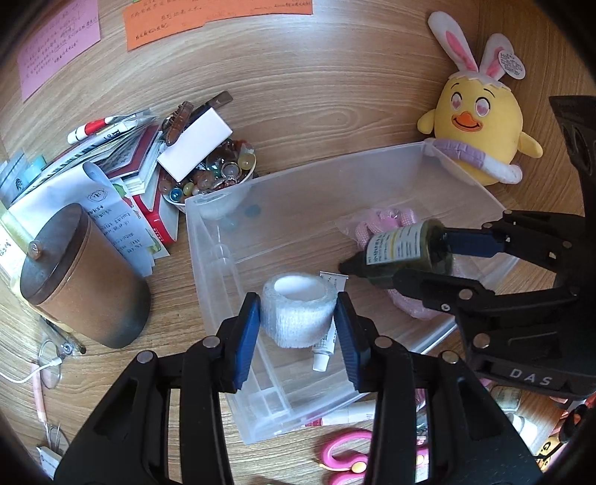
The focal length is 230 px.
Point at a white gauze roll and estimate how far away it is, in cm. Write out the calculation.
Location: (297, 302)
Endpoints: (261, 307), (332, 313)
Apparent size = √((332 - 261)² + (313 - 307)²) = 71 px
Actual size ≈ 3.3 cm
Depth = focal length × actual size / apparent size = 230 × 3.3 / 71 = 10.7 cm
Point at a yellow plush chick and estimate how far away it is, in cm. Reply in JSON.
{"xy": [476, 120], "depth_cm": 20.1}
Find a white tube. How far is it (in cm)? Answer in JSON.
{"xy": [323, 349], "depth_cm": 14.4}
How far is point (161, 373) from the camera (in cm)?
6.2
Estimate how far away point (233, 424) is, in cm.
12.4
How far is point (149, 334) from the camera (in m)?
0.167
